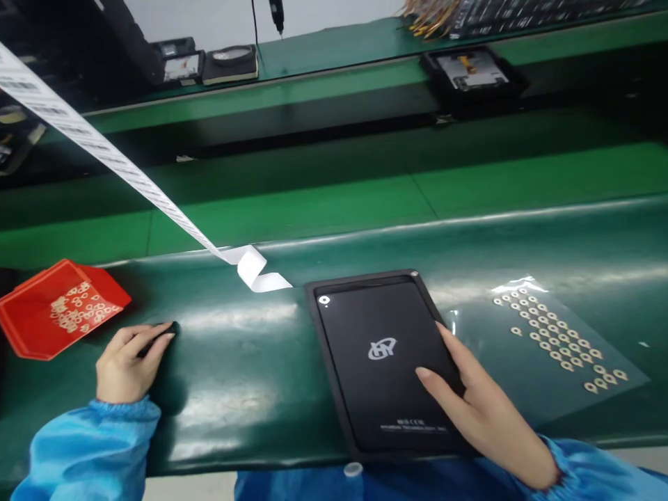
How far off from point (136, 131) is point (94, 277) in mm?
578

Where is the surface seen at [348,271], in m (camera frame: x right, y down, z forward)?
(0.019, 0.043, 0.343)

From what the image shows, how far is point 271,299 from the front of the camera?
0.315 m

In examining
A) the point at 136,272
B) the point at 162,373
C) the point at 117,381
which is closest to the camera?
the point at 117,381

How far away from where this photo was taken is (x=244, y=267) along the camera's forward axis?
28.6cm

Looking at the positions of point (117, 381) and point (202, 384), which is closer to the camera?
point (117, 381)

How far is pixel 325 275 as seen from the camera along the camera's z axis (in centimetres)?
33.8

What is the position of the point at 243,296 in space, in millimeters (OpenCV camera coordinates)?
(-135, 93, 310)

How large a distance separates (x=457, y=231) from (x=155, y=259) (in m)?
0.494

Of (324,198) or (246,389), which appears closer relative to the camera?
(246,389)

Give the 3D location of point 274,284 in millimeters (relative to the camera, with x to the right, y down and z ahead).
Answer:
(-83, 64, 299)

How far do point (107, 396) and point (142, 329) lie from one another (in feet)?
0.308

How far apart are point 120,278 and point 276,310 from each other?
27.8cm

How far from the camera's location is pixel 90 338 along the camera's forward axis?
0.259m

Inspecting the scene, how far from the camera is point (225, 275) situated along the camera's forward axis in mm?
322

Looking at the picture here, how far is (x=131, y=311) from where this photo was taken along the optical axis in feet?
0.927

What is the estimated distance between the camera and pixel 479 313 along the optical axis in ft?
1.119

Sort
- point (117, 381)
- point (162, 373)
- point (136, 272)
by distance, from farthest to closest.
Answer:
point (136, 272)
point (162, 373)
point (117, 381)

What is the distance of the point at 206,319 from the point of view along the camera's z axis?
0.290 m

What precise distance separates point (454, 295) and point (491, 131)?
0.436 meters

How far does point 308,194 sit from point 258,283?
0.242m

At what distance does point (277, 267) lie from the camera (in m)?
0.333
